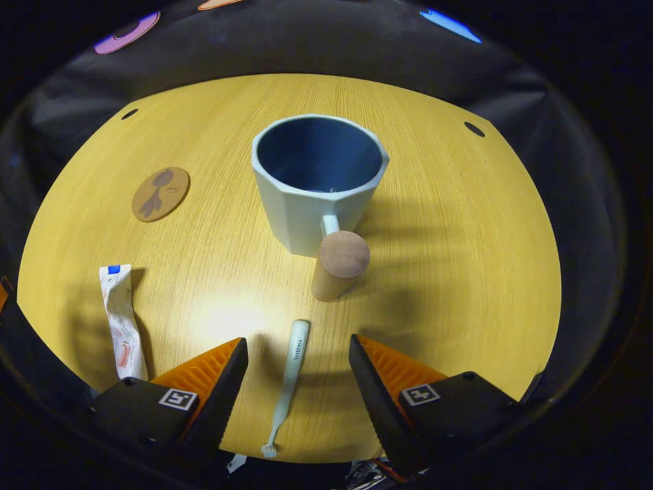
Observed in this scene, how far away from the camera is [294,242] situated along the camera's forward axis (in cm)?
15.2

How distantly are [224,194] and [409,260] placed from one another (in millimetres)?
188

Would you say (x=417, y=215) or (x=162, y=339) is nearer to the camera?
(x=162, y=339)

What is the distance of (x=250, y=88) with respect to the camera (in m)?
0.302

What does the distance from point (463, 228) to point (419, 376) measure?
179 mm

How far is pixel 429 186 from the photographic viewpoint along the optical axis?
21.8 centimetres

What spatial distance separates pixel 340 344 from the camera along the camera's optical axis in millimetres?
149

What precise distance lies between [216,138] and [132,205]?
0.479ft

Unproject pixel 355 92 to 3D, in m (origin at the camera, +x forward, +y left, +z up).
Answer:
(0.306, -0.066, 0.315)

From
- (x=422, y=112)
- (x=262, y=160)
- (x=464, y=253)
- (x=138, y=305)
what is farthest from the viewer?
(x=422, y=112)

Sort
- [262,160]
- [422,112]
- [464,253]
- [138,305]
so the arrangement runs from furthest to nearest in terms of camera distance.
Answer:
[422,112], [464,253], [138,305], [262,160]

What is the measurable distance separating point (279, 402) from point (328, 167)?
0.208 metres

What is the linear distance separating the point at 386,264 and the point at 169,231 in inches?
8.10

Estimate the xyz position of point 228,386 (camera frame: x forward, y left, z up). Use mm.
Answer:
(81, 47, -82)

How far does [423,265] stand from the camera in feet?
0.590

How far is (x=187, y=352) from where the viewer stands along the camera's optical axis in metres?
0.132

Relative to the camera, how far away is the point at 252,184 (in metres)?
0.202

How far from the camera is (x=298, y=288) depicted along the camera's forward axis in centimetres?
16.5

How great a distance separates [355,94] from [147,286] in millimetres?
446

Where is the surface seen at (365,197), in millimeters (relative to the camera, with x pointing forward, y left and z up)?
(105, -20, 26)

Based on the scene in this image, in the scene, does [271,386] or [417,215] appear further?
[417,215]

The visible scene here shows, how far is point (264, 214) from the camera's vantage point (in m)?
0.189

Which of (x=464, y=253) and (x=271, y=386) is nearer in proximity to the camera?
(x=271, y=386)
